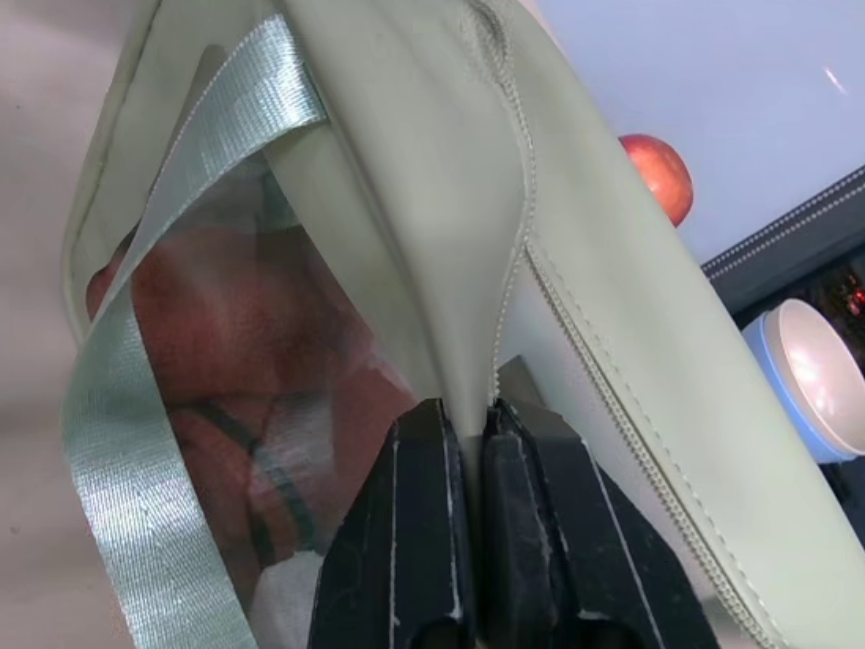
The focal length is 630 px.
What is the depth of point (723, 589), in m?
0.10
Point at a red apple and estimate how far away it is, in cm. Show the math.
Position in the image: (656, 155)
Edge pixels: (640, 134), (689, 209)
Span in the image = sqrt((689 - 640)**2 + (209 - 134)**2) = 90 px
Real span ~ 6.7 cm
Distance = focal length * real span / span in the image = 630 * 6.7 / 90 = 46.9 cm
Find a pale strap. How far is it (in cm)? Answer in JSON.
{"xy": [194, 640], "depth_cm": 14.3}
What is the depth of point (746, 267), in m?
0.77
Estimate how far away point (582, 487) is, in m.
0.07
